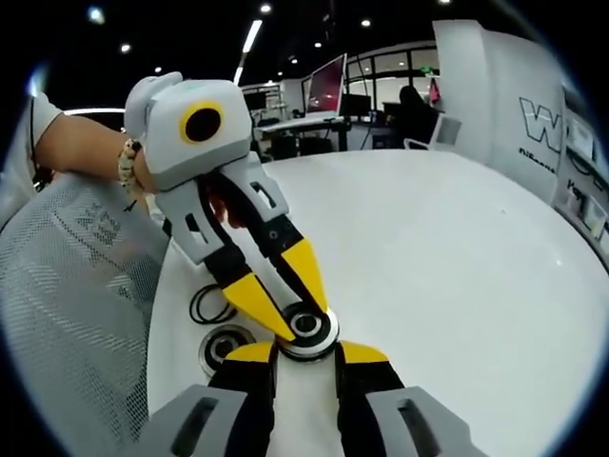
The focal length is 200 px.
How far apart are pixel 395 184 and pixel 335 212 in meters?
0.174

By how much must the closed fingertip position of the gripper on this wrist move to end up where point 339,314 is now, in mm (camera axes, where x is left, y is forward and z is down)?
(-21, 20, -6)

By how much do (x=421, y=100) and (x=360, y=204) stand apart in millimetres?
1834

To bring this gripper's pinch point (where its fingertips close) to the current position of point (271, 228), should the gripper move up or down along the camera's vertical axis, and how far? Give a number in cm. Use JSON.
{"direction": "up", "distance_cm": 7.1}

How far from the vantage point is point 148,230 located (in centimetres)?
22.9

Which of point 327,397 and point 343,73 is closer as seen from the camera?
point 327,397

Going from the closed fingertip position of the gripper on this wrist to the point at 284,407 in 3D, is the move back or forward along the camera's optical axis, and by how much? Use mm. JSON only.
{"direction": "back", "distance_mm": 34}

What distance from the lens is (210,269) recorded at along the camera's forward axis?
0.106 meters

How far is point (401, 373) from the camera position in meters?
0.101

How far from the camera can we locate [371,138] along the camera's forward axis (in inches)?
67.91

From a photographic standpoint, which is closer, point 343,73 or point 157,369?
point 157,369

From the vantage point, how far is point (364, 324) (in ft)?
0.449

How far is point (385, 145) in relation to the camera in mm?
1686

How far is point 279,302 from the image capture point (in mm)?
159

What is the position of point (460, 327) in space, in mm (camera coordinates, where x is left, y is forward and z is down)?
(-124, 117, 69)

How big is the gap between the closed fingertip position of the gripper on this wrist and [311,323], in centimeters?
1.1

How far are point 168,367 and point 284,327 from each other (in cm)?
10.6

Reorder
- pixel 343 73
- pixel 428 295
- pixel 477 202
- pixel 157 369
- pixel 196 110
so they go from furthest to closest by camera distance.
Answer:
pixel 343 73 > pixel 477 202 > pixel 428 295 > pixel 157 369 > pixel 196 110

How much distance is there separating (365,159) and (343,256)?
0.424 metres

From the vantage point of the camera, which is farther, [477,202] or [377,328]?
[477,202]

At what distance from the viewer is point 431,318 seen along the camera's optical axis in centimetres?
13.1

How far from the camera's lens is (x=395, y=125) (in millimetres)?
1582

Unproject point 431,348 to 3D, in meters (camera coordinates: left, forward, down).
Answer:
(-0.090, 0.110, 0.077)

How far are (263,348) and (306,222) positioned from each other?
0.601ft

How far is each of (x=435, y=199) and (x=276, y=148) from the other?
3.319 meters

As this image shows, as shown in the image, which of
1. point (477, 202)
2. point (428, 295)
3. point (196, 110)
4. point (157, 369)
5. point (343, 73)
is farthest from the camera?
point (343, 73)

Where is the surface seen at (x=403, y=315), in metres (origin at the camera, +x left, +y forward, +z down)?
(-0.076, 0.137, 0.057)
